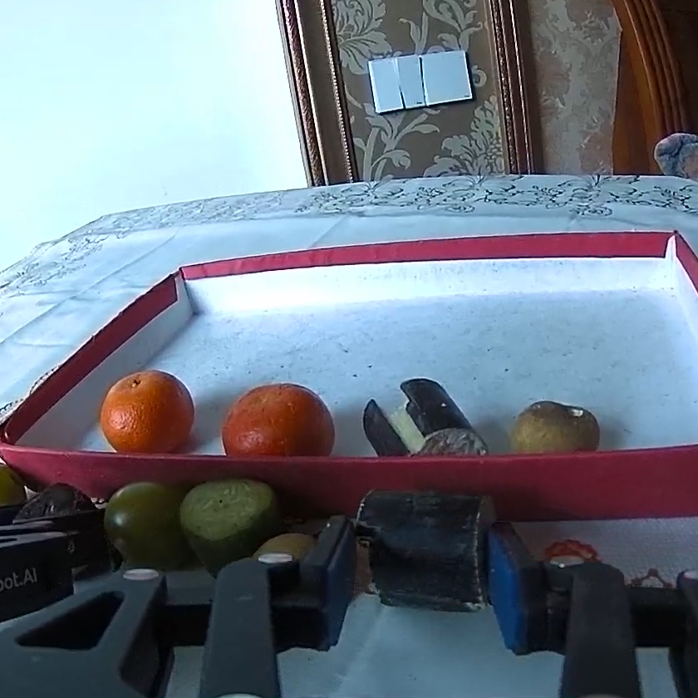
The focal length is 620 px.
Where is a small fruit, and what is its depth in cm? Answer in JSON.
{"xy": [555, 428], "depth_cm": 20.7}
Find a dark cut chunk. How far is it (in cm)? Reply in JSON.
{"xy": [426, 547], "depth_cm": 14.0}
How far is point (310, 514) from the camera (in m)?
0.212
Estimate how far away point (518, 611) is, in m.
0.096
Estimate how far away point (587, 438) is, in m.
0.209
